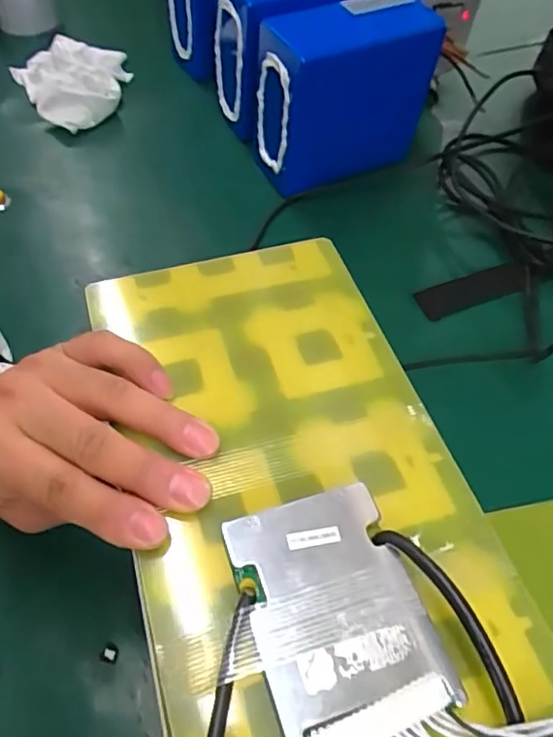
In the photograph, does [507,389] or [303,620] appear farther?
[507,389]

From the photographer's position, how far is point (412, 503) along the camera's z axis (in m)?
0.240

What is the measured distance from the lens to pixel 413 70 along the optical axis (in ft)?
1.747

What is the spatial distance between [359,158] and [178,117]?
0.220m

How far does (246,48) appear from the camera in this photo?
555mm

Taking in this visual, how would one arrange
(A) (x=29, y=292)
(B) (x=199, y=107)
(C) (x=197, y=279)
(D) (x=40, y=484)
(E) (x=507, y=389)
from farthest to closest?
(B) (x=199, y=107)
(A) (x=29, y=292)
(E) (x=507, y=389)
(C) (x=197, y=279)
(D) (x=40, y=484)

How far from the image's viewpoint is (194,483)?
0.736 ft

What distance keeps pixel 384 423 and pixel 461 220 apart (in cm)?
37.6

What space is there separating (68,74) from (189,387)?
0.495m

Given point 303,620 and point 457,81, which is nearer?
point 303,620

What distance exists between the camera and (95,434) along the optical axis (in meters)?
0.225

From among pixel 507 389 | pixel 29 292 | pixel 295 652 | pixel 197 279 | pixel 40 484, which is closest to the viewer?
pixel 295 652

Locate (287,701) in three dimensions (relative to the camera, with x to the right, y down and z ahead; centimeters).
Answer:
(0.3, 10.8, 18.5)

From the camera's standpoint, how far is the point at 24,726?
0.997 feet

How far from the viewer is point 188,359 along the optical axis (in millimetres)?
271

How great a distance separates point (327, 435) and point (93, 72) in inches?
22.45

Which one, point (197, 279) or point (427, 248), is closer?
point (197, 279)

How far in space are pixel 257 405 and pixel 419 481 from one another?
0.254 ft

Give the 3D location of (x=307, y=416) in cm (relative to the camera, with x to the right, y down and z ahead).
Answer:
(1.4, 2.2, 25.9)

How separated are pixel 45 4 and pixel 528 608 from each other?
0.809 meters

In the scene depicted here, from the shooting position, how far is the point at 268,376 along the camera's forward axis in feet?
0.885

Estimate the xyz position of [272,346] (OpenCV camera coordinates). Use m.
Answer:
(-0.002, -0.011, 0.278)

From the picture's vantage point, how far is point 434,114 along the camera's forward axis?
66.9 centimetres
